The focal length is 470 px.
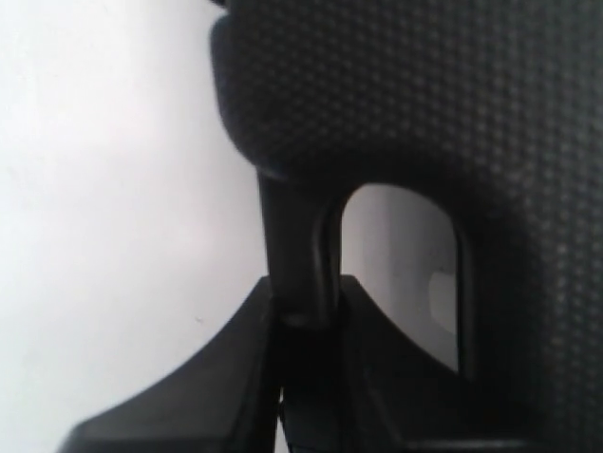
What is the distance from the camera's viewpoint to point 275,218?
0.09 m

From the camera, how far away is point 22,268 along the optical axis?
190 millimetres

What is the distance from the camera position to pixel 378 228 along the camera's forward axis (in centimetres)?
13.5

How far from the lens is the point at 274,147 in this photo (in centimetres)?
6.4

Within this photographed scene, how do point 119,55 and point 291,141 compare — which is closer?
point 291,141

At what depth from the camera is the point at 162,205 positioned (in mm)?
159

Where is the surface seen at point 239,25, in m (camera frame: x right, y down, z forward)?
(-0.008, -0.026, 0.061)

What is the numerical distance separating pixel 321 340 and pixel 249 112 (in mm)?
50

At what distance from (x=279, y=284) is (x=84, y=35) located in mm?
117

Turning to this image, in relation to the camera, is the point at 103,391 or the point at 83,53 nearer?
the point at 83,53

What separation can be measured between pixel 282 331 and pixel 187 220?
0.07 m

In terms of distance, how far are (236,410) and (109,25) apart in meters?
0.14

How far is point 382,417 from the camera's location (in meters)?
0.06

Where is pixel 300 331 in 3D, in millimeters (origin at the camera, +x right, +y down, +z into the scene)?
(0, 21, 94)

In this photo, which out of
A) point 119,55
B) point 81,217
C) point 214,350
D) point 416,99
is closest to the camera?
point 416,99

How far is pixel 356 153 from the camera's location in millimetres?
61

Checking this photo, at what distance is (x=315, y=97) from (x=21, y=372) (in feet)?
0.68

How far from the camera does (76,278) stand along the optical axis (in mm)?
181

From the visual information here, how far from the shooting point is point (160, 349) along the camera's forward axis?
17.5 centimetres

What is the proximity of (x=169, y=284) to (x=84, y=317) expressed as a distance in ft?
0.15

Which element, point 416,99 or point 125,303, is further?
point 125,303

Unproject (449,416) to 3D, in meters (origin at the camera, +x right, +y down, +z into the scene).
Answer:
(0.018, 0.023, 0.058)

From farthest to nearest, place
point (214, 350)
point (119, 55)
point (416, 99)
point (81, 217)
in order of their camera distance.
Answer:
point (81, 217) → point (119, 55) → point (214, 350) → point (416, 99)
